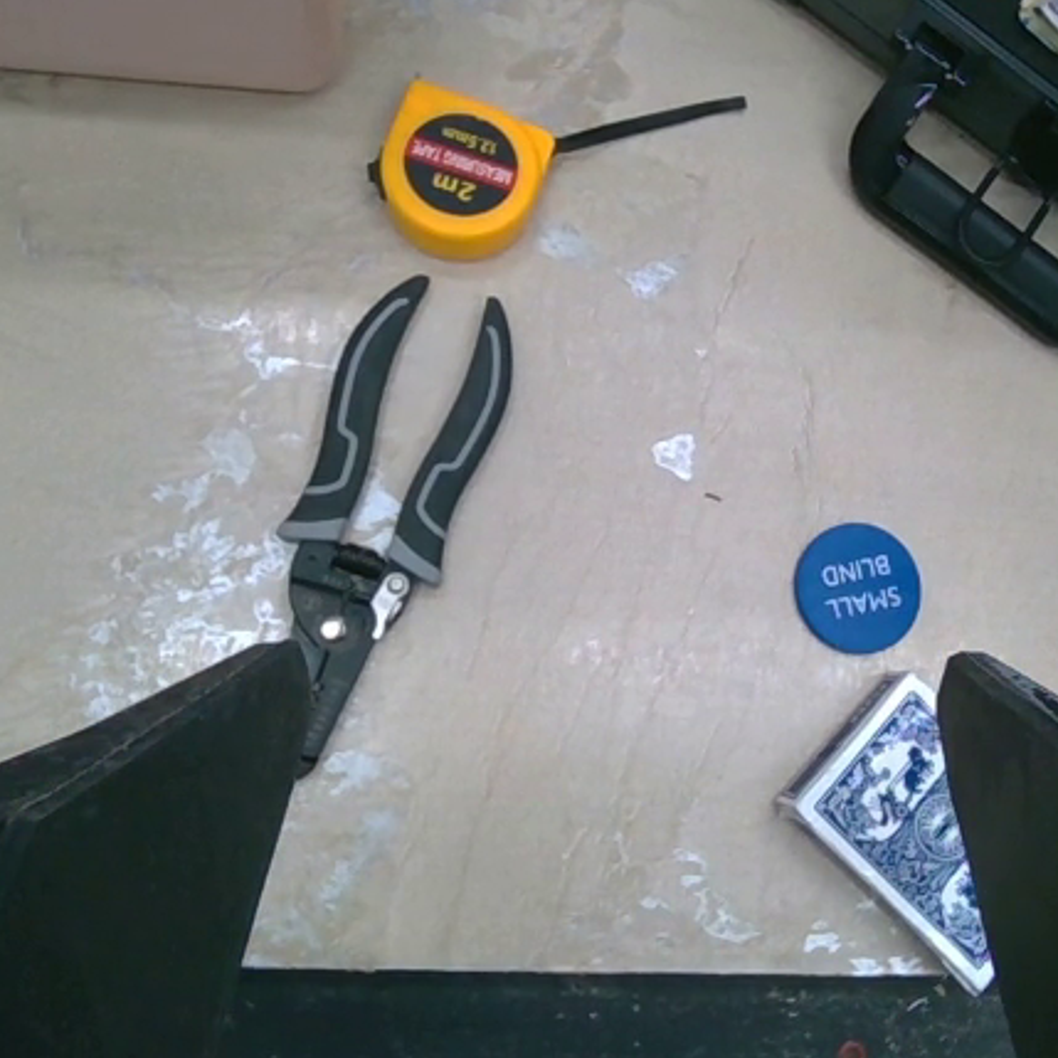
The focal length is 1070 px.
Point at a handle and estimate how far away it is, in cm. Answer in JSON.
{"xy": [482, 398], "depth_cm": 37.4}
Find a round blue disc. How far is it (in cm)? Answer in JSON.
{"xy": [854, 578], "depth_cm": 39.7}
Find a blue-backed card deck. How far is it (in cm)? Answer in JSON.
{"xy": [866, 795], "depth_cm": 36.6}
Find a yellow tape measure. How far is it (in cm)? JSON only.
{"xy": [462, 166], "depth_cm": 38.1}
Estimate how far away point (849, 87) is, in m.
0.45
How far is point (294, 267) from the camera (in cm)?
38.1
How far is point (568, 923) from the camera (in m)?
0.35
